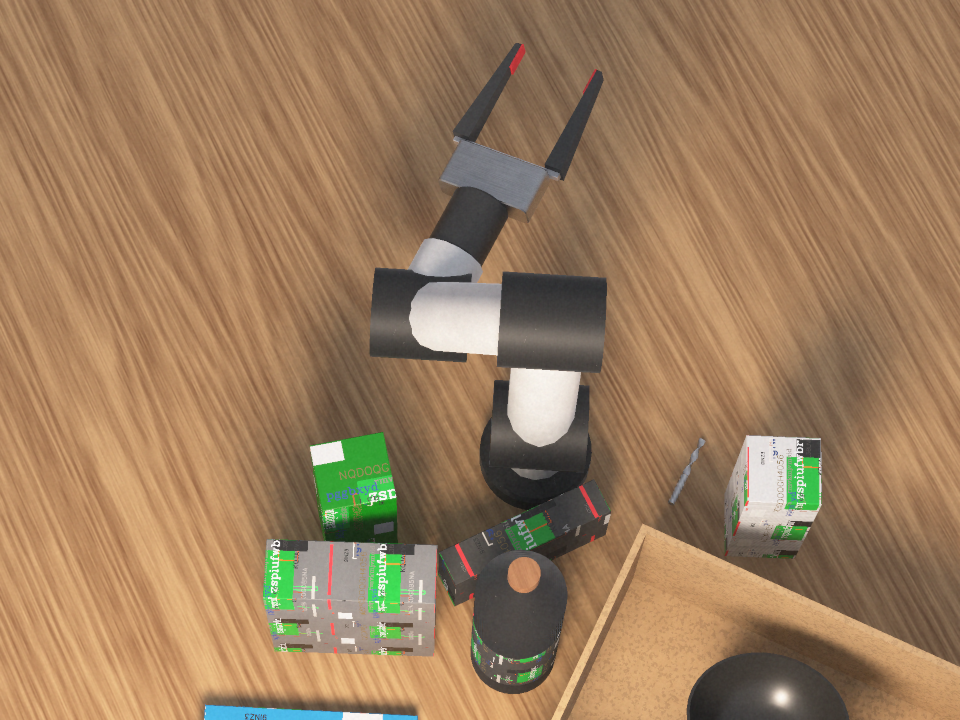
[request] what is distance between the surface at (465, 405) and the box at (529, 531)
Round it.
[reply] 0.2 m
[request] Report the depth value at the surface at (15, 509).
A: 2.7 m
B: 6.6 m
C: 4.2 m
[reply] A
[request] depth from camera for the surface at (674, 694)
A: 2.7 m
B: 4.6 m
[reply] A
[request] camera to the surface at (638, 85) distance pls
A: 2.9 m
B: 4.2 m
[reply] A
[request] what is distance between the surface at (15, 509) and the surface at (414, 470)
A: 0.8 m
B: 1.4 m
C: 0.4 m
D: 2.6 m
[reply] C
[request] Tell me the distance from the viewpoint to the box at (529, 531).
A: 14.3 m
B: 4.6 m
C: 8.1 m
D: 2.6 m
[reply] D
